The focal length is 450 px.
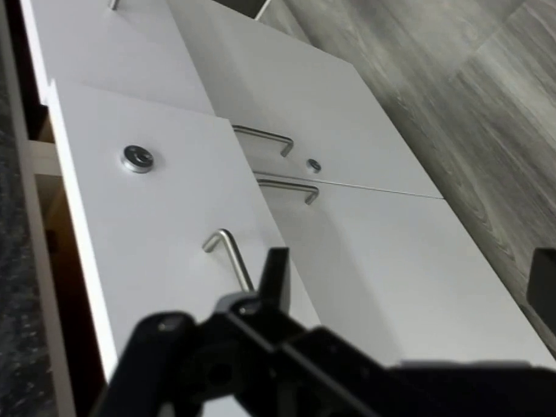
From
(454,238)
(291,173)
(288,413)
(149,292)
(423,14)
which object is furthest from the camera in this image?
(423,14)

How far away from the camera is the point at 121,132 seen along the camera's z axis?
1.214 ft

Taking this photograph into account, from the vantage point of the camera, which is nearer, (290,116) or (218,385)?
(218,385)

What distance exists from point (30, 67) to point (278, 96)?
1.201 ft

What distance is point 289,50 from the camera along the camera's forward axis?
0.898m

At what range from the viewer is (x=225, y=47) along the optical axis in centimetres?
73.2

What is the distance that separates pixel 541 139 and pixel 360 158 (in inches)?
13.83

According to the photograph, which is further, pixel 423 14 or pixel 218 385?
pixel 423 14

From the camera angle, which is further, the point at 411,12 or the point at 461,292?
the point at 411,12

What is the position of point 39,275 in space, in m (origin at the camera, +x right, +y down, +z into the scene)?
(-0.163, 0.047, 0.325)

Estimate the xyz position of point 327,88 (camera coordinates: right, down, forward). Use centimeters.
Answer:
(9.7, -23.5, 86.6)

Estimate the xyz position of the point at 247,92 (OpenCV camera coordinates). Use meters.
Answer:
(-0.044, -0.175, 0.685)

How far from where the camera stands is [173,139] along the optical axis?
0.398 m

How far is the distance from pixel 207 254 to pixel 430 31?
0.872 m

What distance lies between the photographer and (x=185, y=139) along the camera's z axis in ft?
1.334

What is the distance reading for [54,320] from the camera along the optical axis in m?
0.312

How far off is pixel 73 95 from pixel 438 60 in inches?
32.30

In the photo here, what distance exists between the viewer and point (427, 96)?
38.42 inches

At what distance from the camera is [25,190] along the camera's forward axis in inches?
14.22

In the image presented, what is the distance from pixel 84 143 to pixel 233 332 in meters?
0.274

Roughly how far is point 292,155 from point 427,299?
0.279m

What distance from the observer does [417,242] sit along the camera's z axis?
27.35 inches

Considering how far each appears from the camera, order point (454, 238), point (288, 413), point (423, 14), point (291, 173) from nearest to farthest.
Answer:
point (288, 413) < point (291, 173) < point (454, 238) < point (423, 14)
